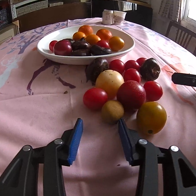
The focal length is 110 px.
the pale yellow fruit at pixel (109, 82) → the spot at (39, 34) length: 490 mm
the spot at (154, 54) camera distance: 269 mm
estimated depth of the can at pixel (107, 17): 472 mm
